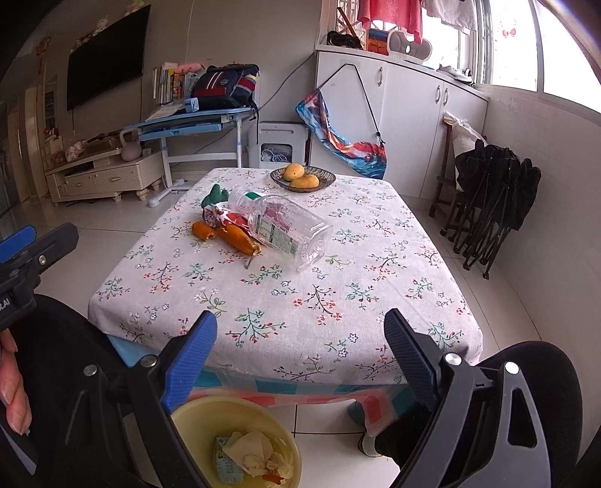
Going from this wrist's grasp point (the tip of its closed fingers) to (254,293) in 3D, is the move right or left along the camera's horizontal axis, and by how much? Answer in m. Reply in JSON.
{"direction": "left", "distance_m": 0.053}

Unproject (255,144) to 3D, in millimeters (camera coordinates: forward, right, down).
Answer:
(1307, -277, -667)

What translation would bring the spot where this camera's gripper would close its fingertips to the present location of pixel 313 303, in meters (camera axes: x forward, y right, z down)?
(0.119, 0.013, 0.019)

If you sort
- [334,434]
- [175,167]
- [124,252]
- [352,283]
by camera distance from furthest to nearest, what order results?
[175,167], [124,252], [334,434], [352,283]

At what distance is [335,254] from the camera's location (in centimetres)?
32.5

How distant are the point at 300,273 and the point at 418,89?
4.757 ft

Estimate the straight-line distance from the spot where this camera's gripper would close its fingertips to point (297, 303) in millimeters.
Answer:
119

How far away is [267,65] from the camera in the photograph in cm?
117.1

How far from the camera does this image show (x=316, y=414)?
0.489m

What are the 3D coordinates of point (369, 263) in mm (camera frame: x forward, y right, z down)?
(311, 95, 16)

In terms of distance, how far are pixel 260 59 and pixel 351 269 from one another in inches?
63.28

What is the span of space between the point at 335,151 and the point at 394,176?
454 mm

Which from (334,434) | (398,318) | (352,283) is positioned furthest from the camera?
(334,434)

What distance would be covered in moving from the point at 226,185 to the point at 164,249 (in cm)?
25.0

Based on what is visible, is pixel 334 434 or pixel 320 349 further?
pixel 334 434

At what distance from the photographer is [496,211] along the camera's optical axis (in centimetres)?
81.1

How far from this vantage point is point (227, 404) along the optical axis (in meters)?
0.296

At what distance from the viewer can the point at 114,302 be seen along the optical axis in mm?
211

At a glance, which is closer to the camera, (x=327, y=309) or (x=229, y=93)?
(x=327, y=309)

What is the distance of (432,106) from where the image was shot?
1.068m

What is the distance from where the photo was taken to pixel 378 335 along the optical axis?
0.212m

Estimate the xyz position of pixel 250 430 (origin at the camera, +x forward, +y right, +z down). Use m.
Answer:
(0.395, -0.112, 0.399)

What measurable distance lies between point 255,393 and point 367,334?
0.209 m

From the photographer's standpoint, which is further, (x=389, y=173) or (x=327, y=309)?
(x=389, y=173)

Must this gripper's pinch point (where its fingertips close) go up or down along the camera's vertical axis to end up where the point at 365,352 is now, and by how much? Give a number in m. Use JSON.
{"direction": "down", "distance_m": 0.061}

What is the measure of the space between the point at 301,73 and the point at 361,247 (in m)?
1.468

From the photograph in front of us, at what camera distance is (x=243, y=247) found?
30.1cm
